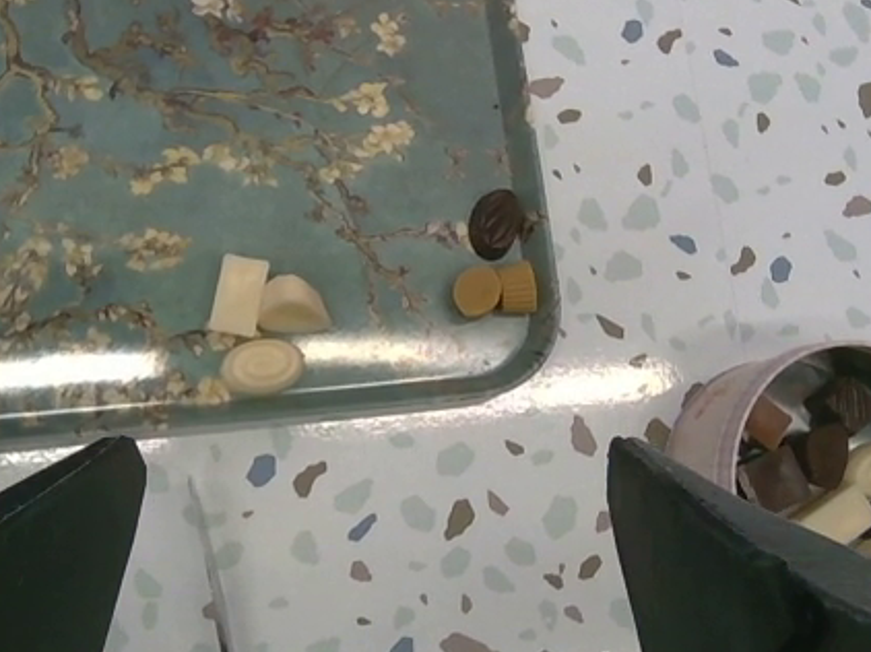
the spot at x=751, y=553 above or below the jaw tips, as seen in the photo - below
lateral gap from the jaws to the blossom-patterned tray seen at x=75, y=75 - 15.7cm to the left
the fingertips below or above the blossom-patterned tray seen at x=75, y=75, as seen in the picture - below
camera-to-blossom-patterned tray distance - 39.1cm
